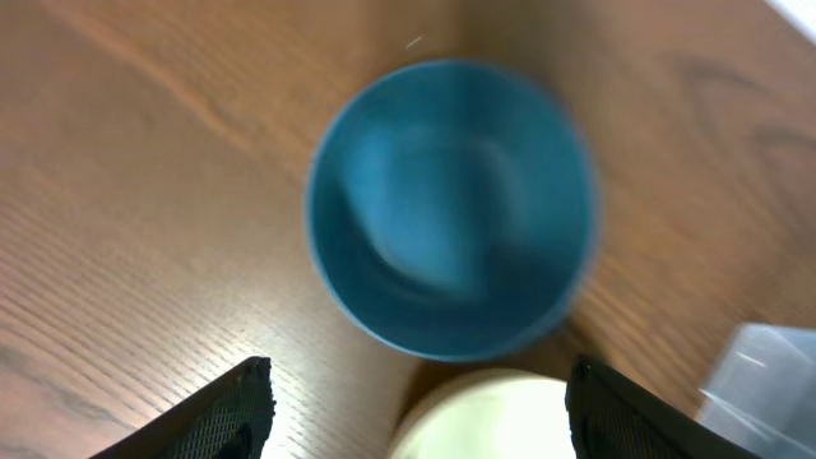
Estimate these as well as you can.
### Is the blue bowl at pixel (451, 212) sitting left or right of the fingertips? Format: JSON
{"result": "right"}

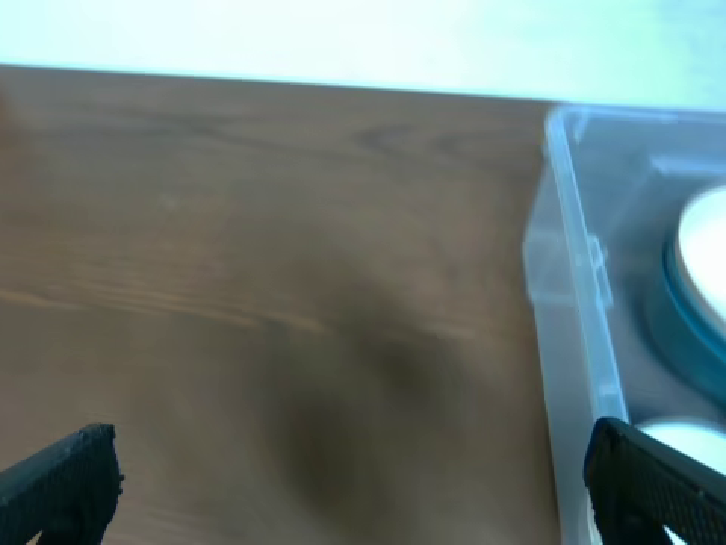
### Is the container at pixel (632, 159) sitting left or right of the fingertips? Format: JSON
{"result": "right"}

